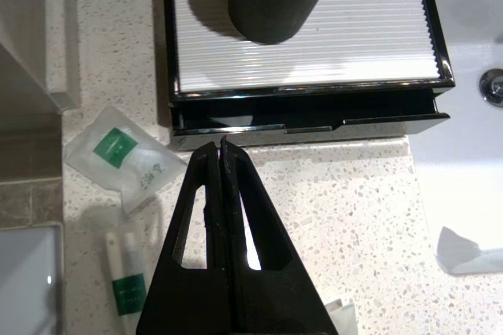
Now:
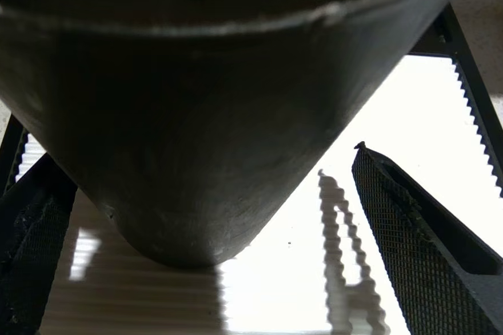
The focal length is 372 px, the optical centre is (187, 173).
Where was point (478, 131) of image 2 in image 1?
out of view
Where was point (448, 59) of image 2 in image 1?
out of view
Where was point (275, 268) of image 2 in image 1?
[311, 42]
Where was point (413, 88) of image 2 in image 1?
out of view
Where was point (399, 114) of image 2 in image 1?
out of view
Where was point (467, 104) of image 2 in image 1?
out of view
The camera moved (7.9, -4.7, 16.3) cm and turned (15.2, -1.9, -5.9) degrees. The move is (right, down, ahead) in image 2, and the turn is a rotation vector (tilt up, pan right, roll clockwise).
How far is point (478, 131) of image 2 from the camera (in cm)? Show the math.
Match in image 1: out of view, so can't triangulate
Depth ≈ 16.2 cm
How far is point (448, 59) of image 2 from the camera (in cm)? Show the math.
Match in image 1: out of view, so can't triangulate
Depth ≈ 18.3 cm
